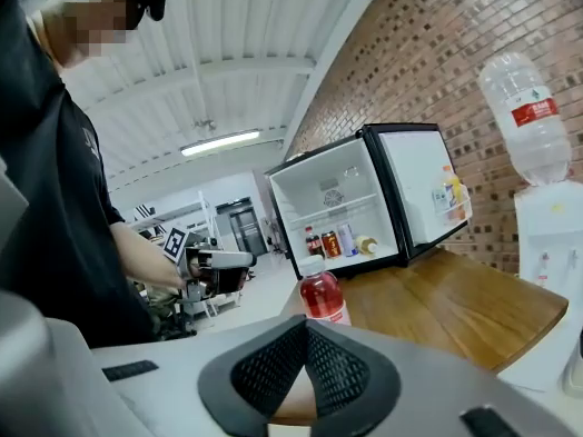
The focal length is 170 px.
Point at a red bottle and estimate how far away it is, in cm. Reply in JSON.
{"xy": [323, 295], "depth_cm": 24.2}
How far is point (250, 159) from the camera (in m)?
3.26
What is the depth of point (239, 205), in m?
4.92
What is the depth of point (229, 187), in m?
4.78
